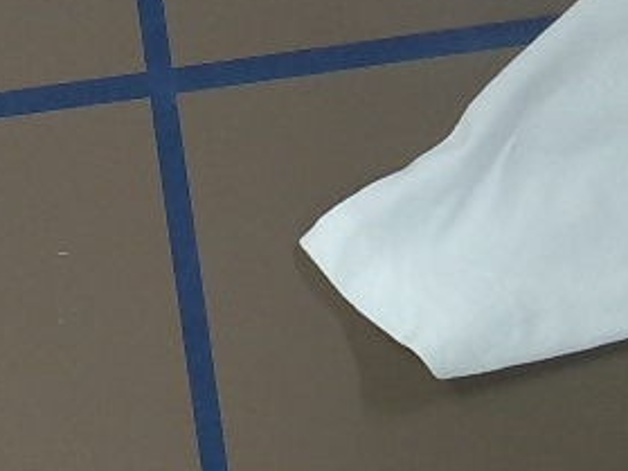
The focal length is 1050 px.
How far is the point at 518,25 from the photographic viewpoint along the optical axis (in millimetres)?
422

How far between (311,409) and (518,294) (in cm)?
8.7

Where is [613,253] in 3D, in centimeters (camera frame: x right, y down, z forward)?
(10.9, 0.7, 40.7)

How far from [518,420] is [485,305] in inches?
1.79

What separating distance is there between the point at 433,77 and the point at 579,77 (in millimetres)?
54

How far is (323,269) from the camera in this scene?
0.39 meters

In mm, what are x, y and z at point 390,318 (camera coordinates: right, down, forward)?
(28, 31, 390)

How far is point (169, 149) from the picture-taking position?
39.8 cm

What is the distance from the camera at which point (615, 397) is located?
405mm

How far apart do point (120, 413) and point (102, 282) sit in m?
0.05

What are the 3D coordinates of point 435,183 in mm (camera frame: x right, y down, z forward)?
(44, -19, 404)

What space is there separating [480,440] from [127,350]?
0.14m

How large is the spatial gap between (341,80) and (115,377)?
141mm

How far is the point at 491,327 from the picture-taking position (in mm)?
393

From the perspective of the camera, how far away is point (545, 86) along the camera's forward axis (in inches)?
16.35

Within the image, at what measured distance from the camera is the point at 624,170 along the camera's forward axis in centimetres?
41.5

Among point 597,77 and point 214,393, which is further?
point 597,77

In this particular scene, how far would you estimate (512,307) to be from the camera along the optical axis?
397mm

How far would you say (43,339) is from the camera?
15.02 inches
